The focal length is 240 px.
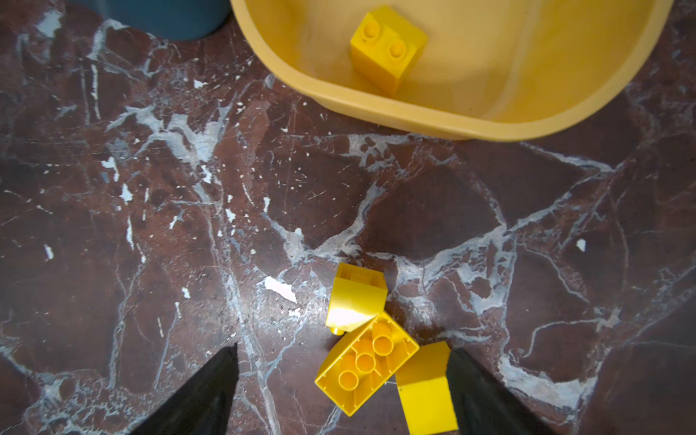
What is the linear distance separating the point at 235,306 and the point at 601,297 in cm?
24.9

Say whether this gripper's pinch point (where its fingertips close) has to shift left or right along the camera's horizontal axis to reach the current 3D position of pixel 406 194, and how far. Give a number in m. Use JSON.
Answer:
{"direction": "right", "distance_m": 0.046}

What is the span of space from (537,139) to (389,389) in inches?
7.32

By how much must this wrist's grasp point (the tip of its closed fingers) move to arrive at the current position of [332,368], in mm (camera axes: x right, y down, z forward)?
(-3, 40, 64)

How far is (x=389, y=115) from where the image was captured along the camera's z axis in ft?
0.316

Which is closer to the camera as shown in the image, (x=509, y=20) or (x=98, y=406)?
(x=509, y=20)

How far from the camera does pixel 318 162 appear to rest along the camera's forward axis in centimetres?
16.7

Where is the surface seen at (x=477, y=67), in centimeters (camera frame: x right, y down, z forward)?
(8.4, -8.6, 14.8)

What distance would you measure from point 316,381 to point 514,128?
0.166m

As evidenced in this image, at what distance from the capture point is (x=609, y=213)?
0.501 ft

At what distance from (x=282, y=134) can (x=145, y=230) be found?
12.4 centimetres

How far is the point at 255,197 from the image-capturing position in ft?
0.568

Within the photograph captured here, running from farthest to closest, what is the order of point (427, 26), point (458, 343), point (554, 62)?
point (458, 343), point (427, 26), point (554, 62)

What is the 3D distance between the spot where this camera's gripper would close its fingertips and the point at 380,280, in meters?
0.065

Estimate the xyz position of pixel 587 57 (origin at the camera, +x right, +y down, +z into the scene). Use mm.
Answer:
(106, -65, 105)

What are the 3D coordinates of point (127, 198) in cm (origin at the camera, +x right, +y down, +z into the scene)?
(-15.8, -1.5, 18.3)

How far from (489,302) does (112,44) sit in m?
0.310

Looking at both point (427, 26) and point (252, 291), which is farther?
point (252, 291)

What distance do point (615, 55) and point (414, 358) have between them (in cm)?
16.8

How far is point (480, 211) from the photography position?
160mm

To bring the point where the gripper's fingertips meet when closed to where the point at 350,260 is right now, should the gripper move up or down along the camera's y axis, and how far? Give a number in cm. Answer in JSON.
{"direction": "up", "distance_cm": 2.4}

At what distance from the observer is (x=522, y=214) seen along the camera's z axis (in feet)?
0.517

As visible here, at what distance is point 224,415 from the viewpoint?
0.084 meters

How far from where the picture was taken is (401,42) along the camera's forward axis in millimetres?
123

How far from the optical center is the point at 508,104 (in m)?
0.144

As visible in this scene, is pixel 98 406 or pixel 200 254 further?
pixel 98 406

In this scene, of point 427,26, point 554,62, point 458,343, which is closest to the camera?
point 554,62
